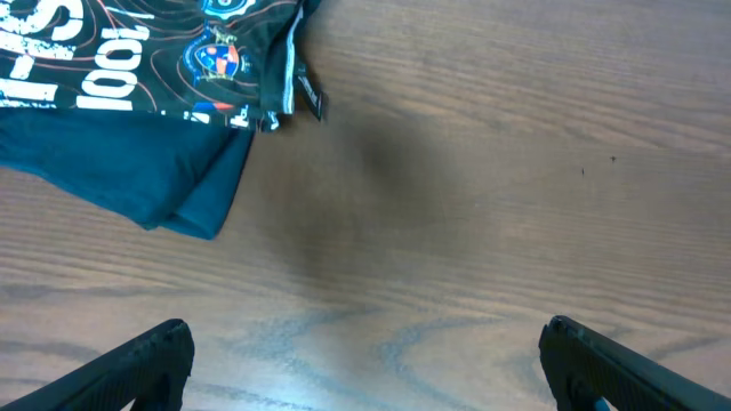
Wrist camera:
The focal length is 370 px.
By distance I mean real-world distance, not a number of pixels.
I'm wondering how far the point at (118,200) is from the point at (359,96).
The distance is about 22.2 centimeters.

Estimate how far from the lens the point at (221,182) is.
Depth: 30.9 centimeters.

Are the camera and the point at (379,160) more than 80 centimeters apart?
No

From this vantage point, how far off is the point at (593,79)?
Looks like 39.3 centimeters.

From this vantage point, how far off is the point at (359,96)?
Close to 36.3 centimeters.

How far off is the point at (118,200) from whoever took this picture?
Close to 25.8 centimeters.

